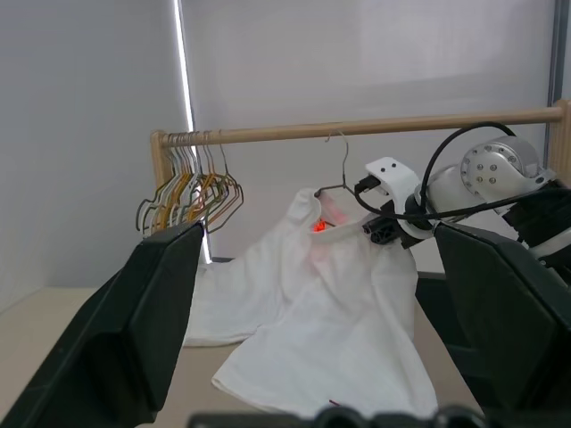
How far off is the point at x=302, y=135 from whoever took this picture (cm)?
Depth: 72.8 cm.
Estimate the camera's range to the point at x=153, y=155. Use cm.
74.8 cm from the camera.
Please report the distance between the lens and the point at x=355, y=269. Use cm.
That's 50.5 cm.
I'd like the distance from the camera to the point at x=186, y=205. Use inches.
Depth: 26.6 in.
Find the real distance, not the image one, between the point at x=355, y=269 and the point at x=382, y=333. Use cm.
Roughly 9.6 cm in a straight line.
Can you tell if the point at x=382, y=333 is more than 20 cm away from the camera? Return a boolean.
true
